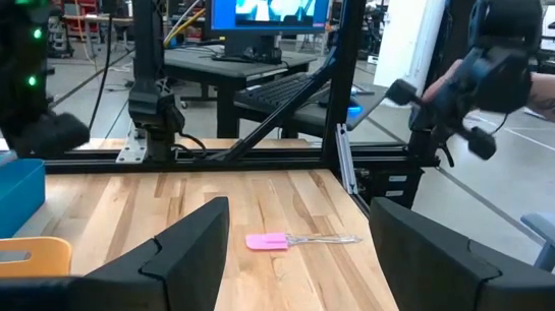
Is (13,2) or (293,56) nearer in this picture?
(13,2)

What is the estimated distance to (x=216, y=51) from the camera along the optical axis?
1.23 meters

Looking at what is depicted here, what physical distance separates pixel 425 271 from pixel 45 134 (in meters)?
0.43

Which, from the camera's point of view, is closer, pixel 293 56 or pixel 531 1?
pixel 531 1

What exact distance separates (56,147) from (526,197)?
289.4cm

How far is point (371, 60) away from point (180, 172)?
4.40 metres

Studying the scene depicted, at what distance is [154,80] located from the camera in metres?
0.59

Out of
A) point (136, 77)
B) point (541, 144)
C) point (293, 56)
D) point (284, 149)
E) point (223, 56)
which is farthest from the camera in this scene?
point (541, 144)

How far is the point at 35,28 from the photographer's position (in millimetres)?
341

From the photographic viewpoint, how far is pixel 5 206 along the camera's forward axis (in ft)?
1.41

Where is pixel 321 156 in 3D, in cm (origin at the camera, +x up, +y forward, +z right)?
(-0.1, 73.0, 9.5)

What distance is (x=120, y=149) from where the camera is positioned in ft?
2.27

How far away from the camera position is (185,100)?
3663mm

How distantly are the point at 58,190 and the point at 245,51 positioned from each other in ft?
2.50

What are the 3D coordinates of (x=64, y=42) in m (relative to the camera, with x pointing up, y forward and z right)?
(1.643, 4.652, -3.082)

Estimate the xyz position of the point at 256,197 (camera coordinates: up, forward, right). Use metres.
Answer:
(-0.076, 0.599, -0.039)

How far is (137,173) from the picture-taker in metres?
0.64

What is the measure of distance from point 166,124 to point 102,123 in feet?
8.59

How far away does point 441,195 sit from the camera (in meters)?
2.32

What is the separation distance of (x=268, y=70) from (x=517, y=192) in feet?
7.72

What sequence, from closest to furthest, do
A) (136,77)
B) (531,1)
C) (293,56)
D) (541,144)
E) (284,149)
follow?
(531,1)
(136,77)
(284,149)
(293,56)
(541,144)

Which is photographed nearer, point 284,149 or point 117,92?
point 284,149

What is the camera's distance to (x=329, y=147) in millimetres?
712
